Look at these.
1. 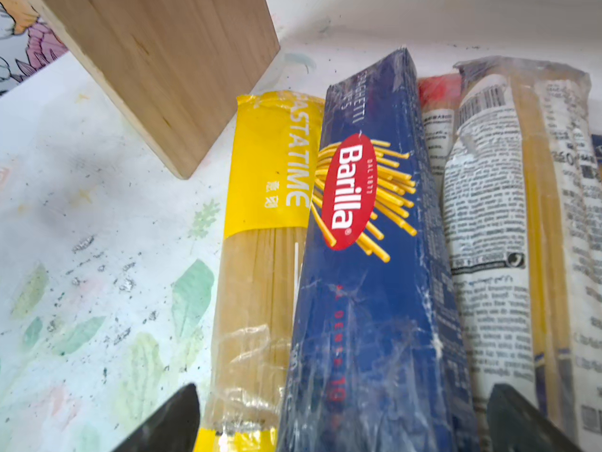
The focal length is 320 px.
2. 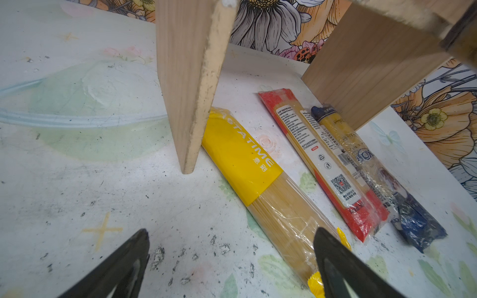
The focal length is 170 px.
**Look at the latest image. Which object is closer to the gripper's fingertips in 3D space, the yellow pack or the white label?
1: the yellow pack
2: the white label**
1

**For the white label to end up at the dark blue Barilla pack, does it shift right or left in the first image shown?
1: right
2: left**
2

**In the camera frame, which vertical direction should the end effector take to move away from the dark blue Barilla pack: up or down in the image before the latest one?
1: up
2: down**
1

